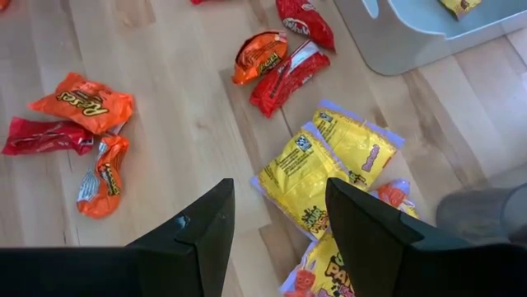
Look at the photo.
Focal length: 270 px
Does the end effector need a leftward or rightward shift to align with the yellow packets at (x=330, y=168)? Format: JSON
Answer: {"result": "right"}
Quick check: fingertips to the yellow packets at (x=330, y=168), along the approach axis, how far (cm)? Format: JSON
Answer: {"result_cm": 10.4}
